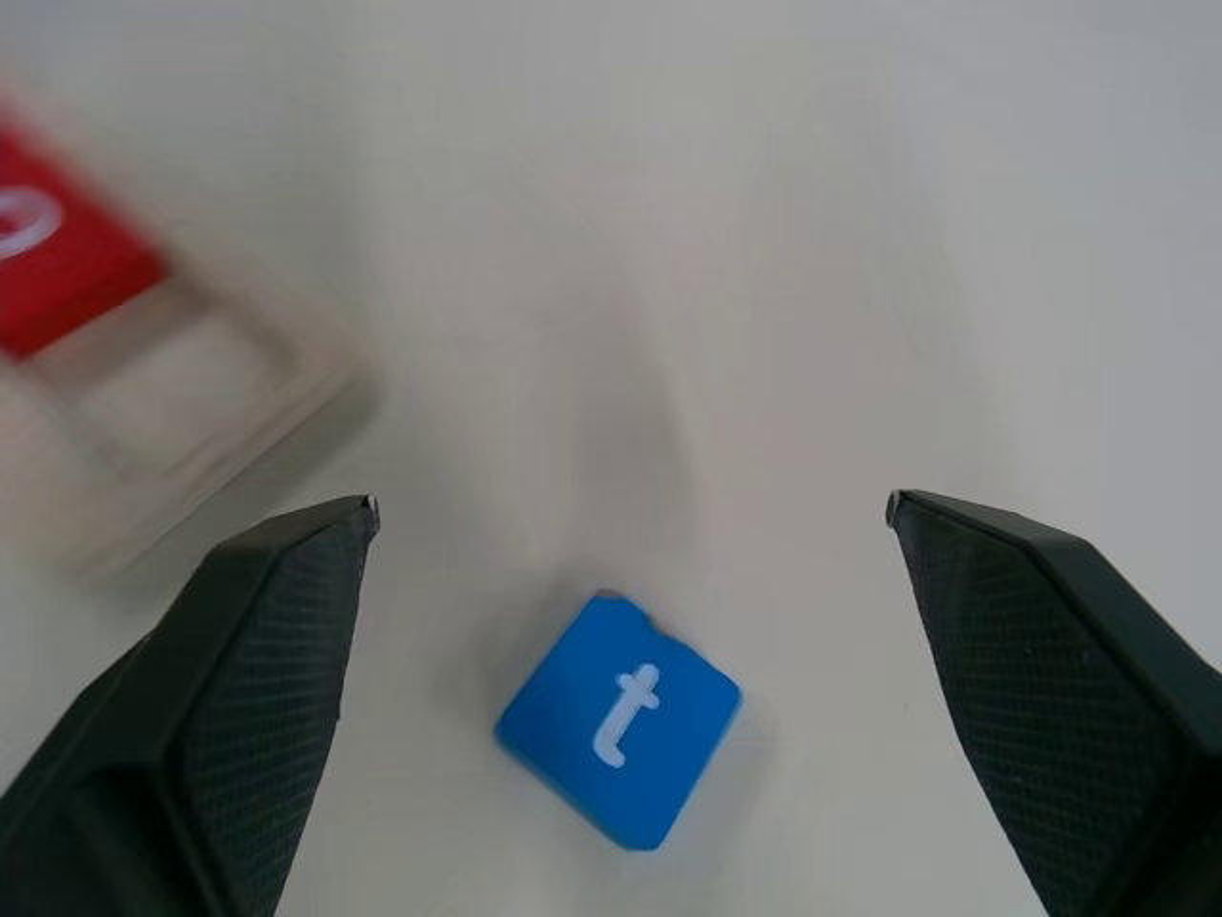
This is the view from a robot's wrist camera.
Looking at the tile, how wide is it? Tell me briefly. 0.033 metres wide.
